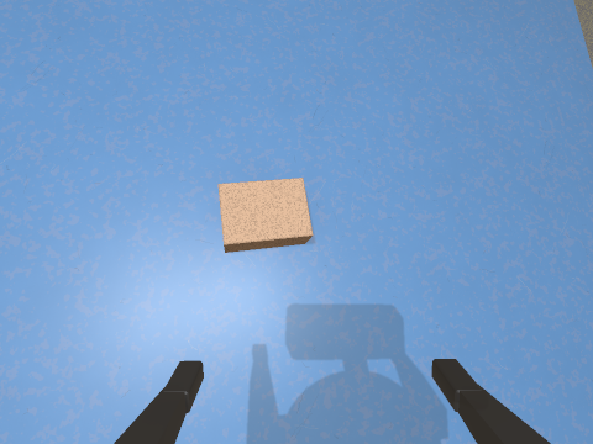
> What's the lateral misalignment of the box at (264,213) relative to the jaws?
(1) right: 2.8 centimeters (2) left: 2.8 centimeters
(2)
> From fingertips to point (282,15), what's the distance?
(1) 33.5 centimeters (2) 149.0 centimeters (3) 314.3 centimeters (4) 70.6 centimeters
(1)
> What's the planar correction from the current tool axis to point (404,20)?
(1) right: 11.3 centimeters, then up: 22.8 centimeters (2) left: 11.3 centimeters, then down: 22.8 centimeters (3) right: 11.3 centimeters, then down: 22.8 centimeters (4) left: 11.3 centimeters, then up: 22.8 centimeters
(1)
> how far ahead along the gripper direction is the box
(1) 20.9 centimeters (2) 36.1 centimeters (3) 12.1 centimeters (4) 7.0 centimeters
(3)
> Estimate the distance between the camera and point (404,20).
(1) 91.1 centimeters (2) 148.0 centimeters (3) 56.0 centimeters (4) 34.5 centimeters
(4)
